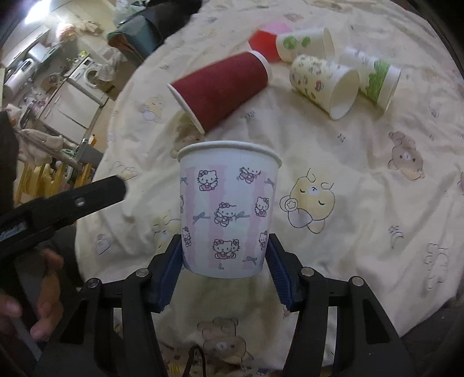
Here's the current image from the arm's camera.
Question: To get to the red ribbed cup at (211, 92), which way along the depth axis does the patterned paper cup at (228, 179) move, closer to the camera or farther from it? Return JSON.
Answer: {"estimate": "farther"}

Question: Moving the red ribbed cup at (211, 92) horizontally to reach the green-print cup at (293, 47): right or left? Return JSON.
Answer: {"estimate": "right"}

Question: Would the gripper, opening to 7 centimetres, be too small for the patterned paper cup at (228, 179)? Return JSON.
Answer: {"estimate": false}

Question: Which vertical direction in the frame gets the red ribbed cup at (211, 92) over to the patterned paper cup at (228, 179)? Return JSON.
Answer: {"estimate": "down"}

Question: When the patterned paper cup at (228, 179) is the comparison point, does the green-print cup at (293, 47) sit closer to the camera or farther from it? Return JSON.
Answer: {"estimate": "farther"}

